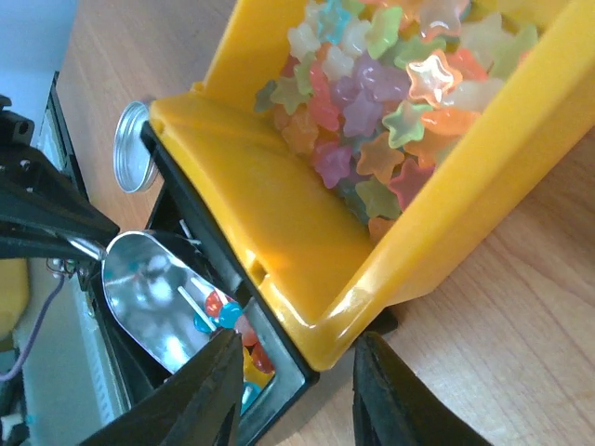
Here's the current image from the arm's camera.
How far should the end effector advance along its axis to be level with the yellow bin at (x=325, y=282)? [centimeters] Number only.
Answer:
2.5
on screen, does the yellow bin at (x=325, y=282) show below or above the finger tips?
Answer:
above
